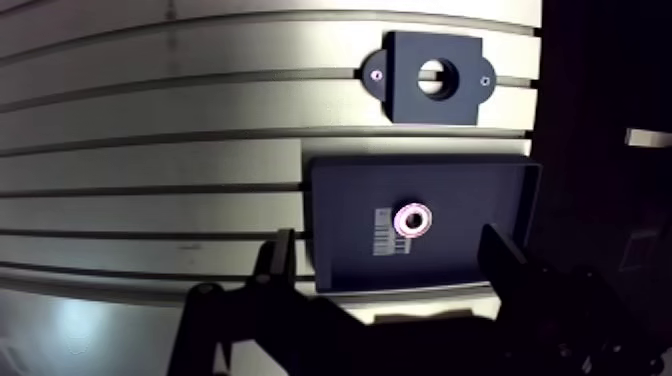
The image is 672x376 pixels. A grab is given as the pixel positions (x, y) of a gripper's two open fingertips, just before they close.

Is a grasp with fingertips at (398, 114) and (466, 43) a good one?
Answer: No

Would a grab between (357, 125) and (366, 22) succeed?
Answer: No

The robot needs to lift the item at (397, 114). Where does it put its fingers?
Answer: [[417, 129], [420, 23]]

